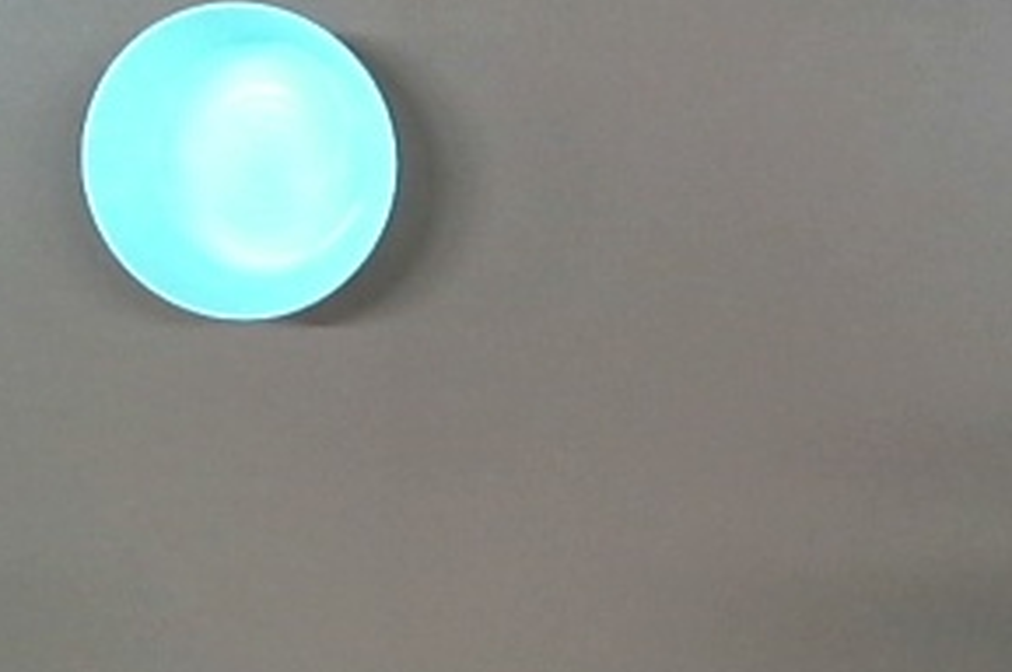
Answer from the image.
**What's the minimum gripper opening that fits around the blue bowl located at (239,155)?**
roughly 12.0 centimeters

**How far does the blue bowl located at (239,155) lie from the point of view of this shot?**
roughly 55.2 centimeters

